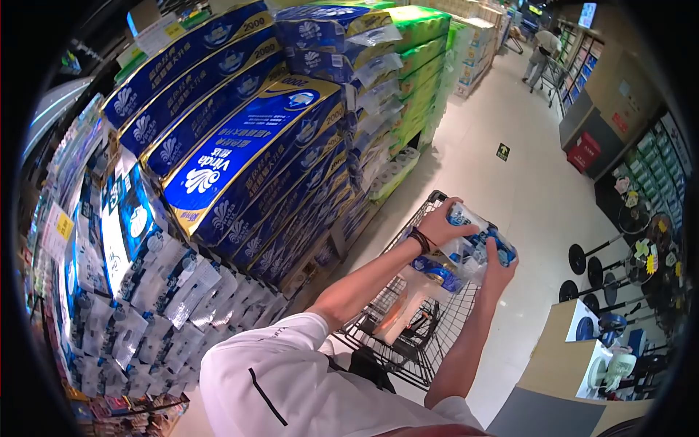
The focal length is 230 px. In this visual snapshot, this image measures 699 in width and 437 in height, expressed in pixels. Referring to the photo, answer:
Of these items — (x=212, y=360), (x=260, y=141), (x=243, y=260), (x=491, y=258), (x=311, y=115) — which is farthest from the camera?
(x=243, y=260)

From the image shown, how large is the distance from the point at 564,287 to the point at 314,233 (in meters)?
2.18

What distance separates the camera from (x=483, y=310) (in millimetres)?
374

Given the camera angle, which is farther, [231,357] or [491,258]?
[491,258]

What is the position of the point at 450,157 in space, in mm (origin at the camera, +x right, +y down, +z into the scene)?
(880, -666, 1919)

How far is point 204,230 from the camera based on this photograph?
1.335ft

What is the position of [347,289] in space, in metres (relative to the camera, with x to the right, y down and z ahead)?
(-0.020, 0.120, 0.427)

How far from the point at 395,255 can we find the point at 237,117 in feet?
1.83

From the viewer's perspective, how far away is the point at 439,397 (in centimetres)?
34.6

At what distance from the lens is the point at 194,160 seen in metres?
0.46

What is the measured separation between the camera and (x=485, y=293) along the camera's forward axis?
384 millimetres

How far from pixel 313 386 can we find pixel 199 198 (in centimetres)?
44.1

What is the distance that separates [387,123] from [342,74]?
0.35 meters

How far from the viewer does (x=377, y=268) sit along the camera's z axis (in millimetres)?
430

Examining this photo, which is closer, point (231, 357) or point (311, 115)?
point (231, 357)

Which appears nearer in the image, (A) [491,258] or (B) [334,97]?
(A) [491,258]

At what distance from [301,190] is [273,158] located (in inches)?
8.35

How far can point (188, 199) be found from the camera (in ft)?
1.34

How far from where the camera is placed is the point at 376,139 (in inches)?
33.98

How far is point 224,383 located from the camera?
15.3cm

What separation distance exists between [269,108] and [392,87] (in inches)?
17.03

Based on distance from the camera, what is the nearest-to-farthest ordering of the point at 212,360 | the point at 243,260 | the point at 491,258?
the point at 212,360, the point at 491,258, the point at 243,260

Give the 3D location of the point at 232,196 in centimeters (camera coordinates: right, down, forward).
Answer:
(-27.5, -7.0, 43.5)
